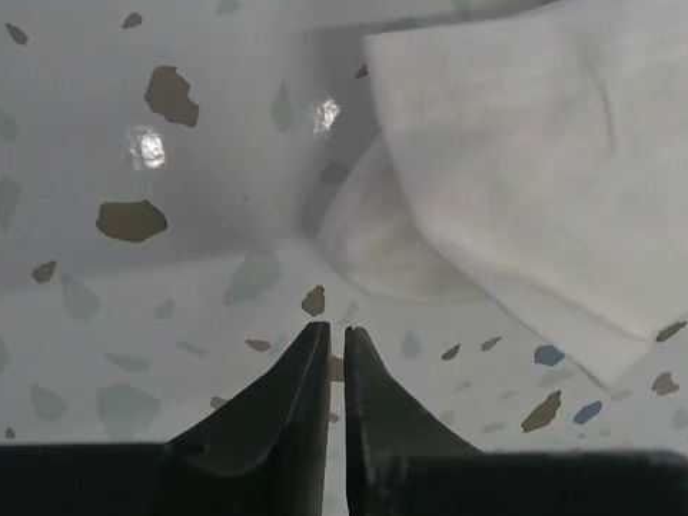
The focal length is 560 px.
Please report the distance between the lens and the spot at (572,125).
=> 5.0 inches.
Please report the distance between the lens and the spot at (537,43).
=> 5.1 inches.
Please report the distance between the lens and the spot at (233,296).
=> 7.3 inches.
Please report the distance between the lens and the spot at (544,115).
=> 5.0 inches.
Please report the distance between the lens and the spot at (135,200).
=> 6.3 inches.
